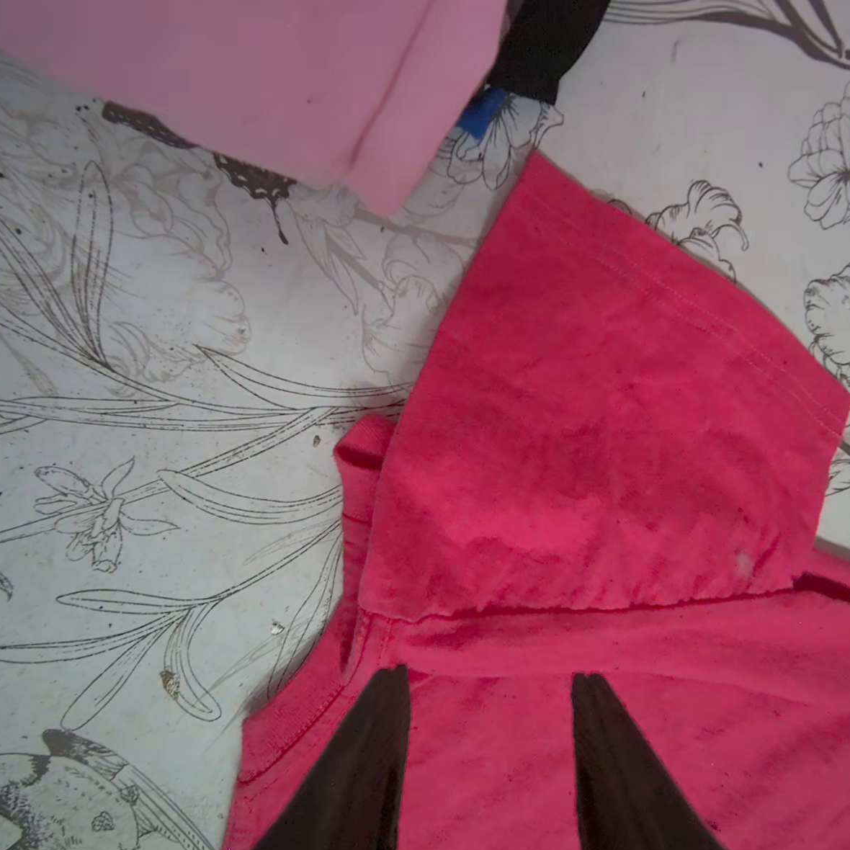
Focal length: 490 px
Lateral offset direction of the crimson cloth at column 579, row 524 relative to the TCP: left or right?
right
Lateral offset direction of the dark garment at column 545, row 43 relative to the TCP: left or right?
right
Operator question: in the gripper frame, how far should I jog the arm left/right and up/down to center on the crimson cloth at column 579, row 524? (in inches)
1.4 right; 1.4 down
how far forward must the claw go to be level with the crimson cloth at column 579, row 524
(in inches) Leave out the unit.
3.8
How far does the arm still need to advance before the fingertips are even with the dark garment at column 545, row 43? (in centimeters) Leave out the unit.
14.5
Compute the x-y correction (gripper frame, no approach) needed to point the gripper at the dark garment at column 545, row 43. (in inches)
0.7 right; 4.8 up
